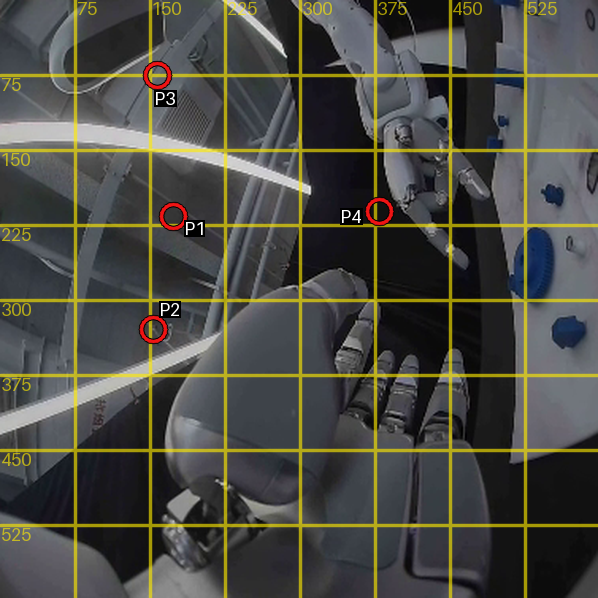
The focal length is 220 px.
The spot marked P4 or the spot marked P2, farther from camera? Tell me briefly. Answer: the spot marked P2
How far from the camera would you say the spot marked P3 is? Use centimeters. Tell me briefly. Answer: It's 153 centimeters away.
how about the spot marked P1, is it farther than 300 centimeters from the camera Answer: No
